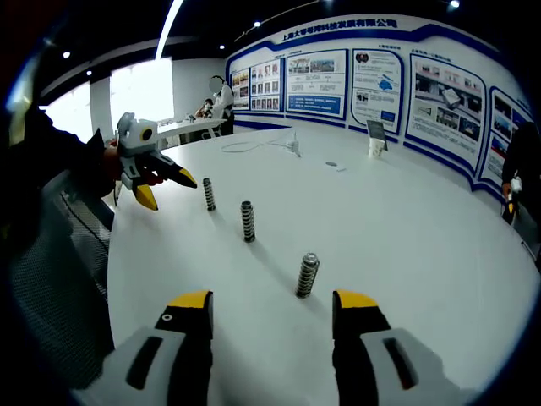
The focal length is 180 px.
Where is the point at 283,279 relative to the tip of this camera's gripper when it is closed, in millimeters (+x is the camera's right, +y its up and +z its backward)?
(7, -18, -64)

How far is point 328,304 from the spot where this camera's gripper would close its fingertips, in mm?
74

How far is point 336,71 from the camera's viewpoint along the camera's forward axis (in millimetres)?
1740

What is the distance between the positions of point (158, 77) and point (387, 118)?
4737 millimetres

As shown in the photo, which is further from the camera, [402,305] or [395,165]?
[395,165]

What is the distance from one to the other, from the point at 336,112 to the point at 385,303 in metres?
2.51

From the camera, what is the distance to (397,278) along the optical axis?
0.18m

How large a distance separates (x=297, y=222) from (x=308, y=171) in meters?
0.23

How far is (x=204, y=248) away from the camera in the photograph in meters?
0.23

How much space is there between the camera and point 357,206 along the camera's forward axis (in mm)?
320

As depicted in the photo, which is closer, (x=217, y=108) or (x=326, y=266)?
(x=326, y=266)

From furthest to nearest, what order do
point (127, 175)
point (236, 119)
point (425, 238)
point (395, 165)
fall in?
1. point (236, 119)
2. point (395, 165)
3. point (425, 238)
4. point (127, 175)

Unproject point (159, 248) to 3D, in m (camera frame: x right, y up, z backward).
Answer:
(-0.168, -0.058, -0.219)

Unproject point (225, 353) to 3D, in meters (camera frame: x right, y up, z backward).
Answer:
(-0.043, -0.128, -0.114)

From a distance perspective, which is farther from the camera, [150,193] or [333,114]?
[333,114]

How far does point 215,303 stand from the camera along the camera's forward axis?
0.523ft

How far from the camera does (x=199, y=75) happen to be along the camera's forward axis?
3366 mm

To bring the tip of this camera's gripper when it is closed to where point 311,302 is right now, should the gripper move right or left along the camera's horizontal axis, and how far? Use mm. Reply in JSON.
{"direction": "right", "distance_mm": 35}

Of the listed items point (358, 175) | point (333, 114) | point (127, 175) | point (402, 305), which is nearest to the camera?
point (402, 305)

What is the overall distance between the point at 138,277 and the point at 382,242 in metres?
0.35

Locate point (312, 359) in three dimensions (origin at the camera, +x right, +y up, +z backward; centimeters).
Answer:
(3.4, -13.1, -11.2)

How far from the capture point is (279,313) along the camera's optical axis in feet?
0.50

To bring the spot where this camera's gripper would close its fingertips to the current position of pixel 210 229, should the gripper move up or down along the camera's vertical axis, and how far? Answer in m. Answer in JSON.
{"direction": "up", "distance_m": 0.030}

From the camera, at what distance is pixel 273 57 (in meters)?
2.43

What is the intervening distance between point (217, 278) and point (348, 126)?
7.953ft

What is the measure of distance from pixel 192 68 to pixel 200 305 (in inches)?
204.49

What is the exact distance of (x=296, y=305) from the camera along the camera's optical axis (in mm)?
161
